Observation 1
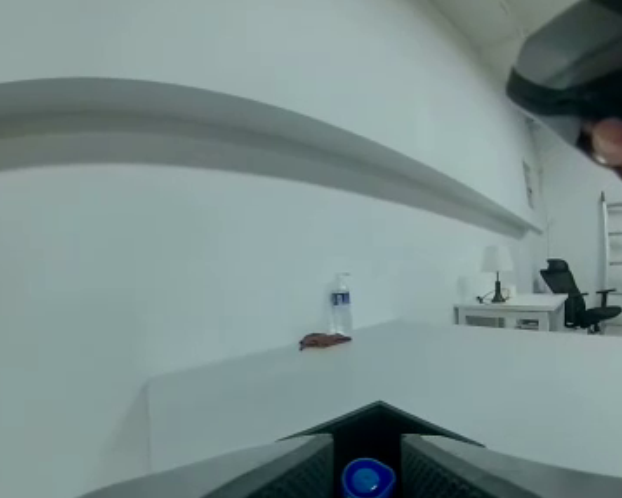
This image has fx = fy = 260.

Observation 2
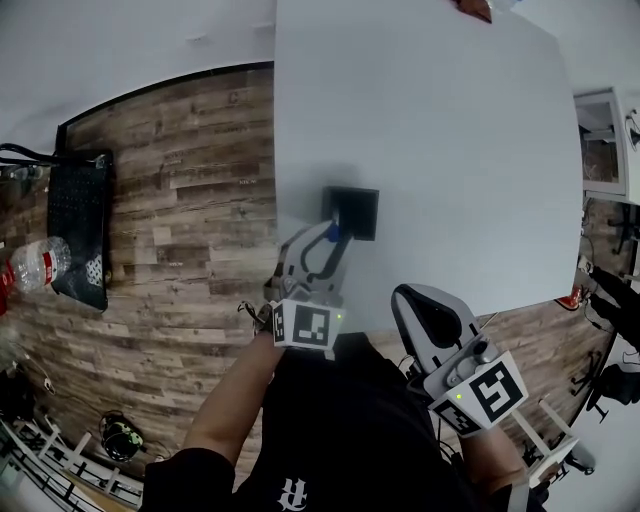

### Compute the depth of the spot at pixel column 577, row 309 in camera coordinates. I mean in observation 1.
approximately 1.709 meters

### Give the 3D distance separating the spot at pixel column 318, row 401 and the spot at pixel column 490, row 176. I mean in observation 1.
approximately 1.741 meters

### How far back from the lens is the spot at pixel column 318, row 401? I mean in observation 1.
approximately 0.386 meters

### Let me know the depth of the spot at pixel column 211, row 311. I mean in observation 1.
approximately 0.649 meters

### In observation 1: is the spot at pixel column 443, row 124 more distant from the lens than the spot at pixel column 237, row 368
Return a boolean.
true

